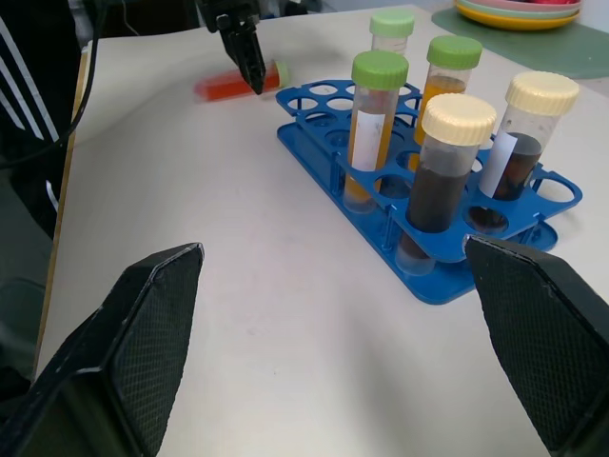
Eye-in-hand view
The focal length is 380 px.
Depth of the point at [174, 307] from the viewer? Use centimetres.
Roughly 7.8 centimetres.

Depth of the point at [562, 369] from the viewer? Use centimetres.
Roughly 6.5 centimetres.

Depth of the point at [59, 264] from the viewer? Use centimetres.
Roughly 27.6 centimetres.

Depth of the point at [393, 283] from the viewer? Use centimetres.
Roughly 25.6 centimetres.

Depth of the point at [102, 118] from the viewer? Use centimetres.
Roughly 42.7 centimetres.

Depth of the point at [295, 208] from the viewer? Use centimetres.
Roughly 31.4 centimetres.

